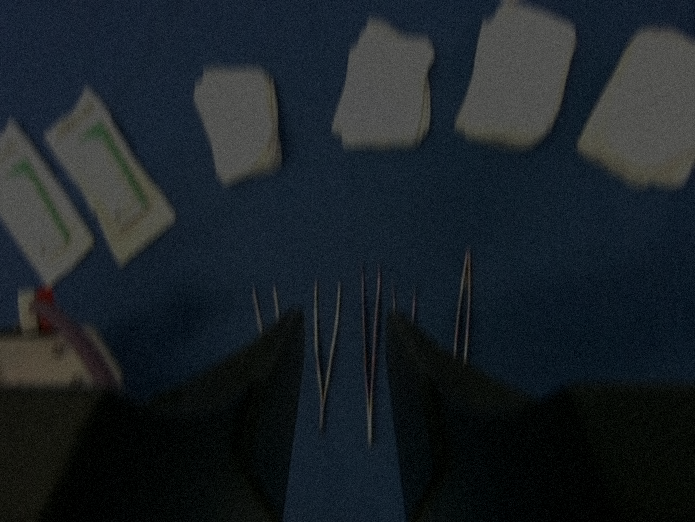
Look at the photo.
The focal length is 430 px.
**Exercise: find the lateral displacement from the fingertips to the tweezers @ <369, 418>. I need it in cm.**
right by 2

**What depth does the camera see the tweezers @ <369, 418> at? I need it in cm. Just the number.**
27

